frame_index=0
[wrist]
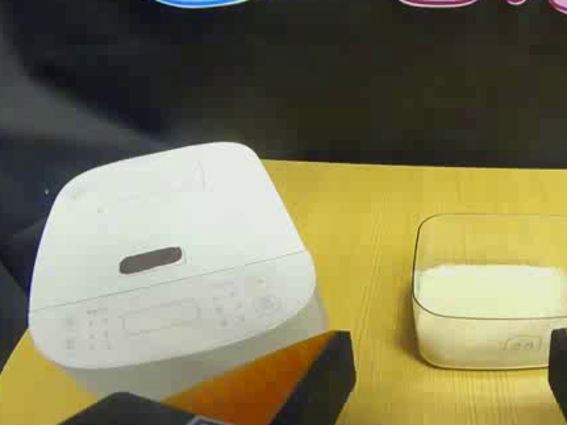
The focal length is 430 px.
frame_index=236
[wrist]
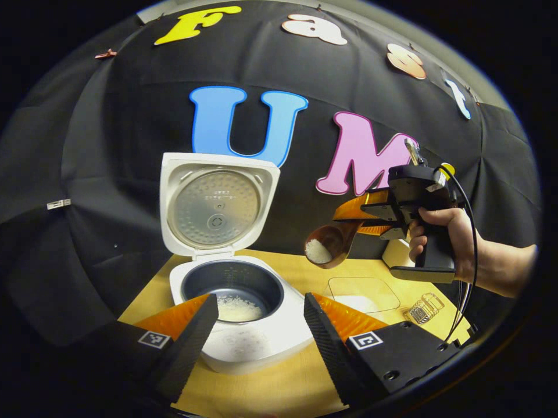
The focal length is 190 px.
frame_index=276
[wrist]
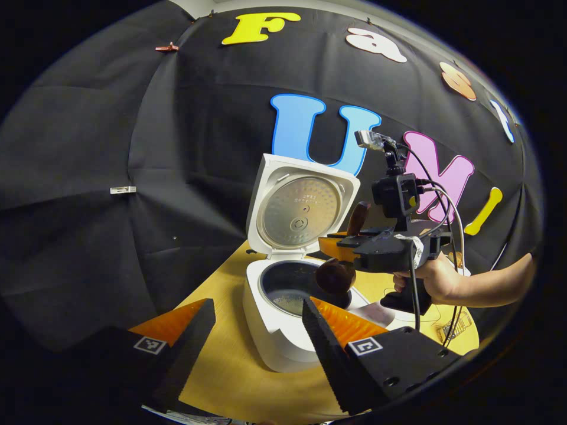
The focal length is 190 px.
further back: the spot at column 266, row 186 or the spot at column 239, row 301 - the spot at column 239, row 301
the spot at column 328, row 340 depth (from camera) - 0.079 m
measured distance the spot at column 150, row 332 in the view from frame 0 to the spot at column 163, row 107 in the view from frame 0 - 0.537 m
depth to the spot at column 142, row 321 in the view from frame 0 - 0.263 m
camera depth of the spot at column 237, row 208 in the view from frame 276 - 0.680 m
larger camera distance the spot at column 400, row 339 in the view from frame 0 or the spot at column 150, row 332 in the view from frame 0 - the spot at column 400, row 339 in the view from frame 0
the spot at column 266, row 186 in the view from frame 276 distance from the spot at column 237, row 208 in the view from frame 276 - 0.373 m
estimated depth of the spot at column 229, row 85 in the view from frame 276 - 0.461 m
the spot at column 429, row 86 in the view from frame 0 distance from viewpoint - 0.552 m
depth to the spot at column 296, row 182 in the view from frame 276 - 0.356 m
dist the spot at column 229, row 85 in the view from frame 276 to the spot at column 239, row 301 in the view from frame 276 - 0.715 m
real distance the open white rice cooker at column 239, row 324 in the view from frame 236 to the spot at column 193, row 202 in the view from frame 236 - 0.246 m
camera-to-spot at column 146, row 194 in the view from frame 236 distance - 0.523 m
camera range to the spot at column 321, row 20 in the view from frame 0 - 0.511 m
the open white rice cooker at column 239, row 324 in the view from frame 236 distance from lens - 0.194 m
